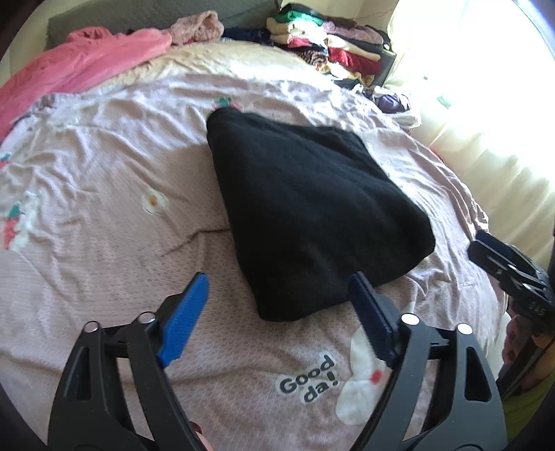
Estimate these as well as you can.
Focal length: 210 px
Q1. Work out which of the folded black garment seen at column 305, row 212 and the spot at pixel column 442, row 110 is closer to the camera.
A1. The folded black garment seen at column 305, row 212

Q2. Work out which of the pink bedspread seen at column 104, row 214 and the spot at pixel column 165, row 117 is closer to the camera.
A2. The pink bedspread seen at column 104, row 214

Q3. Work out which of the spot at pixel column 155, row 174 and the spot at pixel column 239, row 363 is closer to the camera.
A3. The spot at pixel column 239, row 363

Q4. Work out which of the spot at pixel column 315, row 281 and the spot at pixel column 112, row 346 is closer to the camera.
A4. The spot at pixel column 112, row 346

